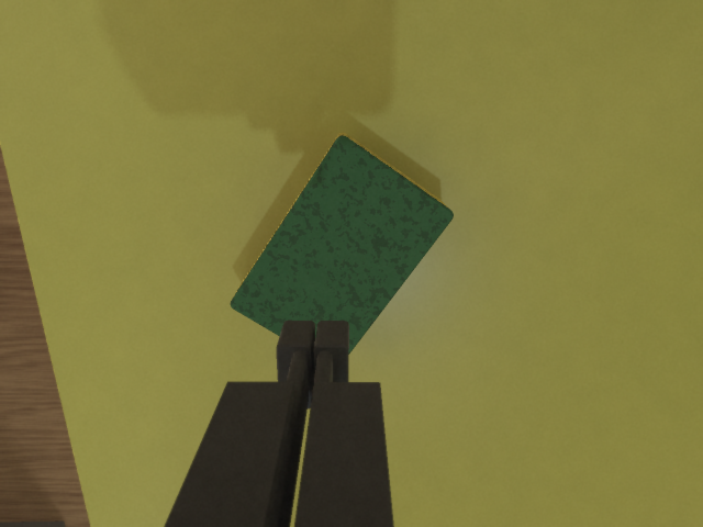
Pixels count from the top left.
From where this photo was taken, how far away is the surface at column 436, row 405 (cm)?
30.6 centimeters

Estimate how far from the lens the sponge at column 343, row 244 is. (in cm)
23.8 centimeters

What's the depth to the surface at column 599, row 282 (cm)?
28.0 centimeters

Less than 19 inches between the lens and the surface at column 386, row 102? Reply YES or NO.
YES

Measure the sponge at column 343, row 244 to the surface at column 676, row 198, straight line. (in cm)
18.8 centimeters

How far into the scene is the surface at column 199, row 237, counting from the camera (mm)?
269 millimeters

